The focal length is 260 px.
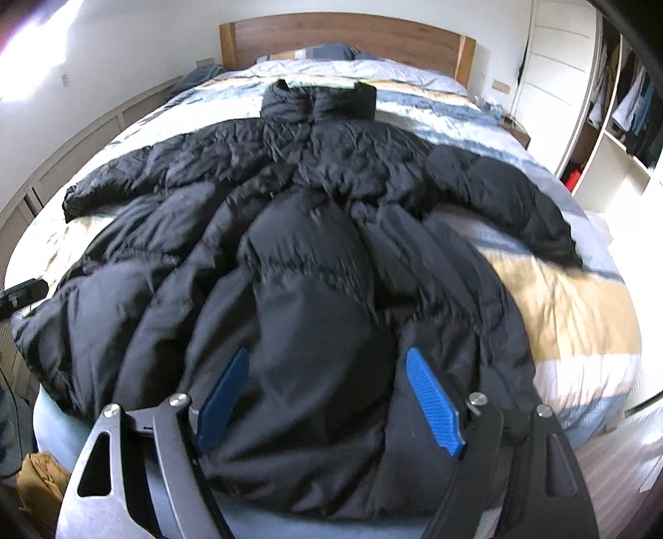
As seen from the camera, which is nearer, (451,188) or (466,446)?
(466,446)

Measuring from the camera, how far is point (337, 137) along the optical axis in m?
0.44

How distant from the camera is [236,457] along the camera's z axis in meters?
0.12

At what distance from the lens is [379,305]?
212mm

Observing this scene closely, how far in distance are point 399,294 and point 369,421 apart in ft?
0.37

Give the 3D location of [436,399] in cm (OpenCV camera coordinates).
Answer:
(3.8, 4.2, 7.7)

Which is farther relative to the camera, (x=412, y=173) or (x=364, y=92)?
(x=364, y=92)

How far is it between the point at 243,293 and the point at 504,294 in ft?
0.84

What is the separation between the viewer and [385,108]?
705 mm

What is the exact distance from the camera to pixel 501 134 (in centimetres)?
72.3

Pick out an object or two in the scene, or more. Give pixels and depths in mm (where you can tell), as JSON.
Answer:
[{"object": "low wall panel", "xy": [83, 140]}, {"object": "wooden headboard", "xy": [343, 37]}, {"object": "bed", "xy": [571, 307]}, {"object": "long black puffer coat", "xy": [314, 257], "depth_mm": 213}]

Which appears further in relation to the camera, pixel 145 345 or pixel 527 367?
pixel 527 367

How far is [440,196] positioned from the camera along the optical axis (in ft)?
1.10

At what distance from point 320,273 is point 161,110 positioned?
49.20 inches

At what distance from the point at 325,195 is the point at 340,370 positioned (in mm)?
214

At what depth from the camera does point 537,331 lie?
0.824 feet

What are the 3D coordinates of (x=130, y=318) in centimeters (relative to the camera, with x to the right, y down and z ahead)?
(-15.1, 3.0, 15.0)

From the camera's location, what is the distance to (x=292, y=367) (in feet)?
0.52
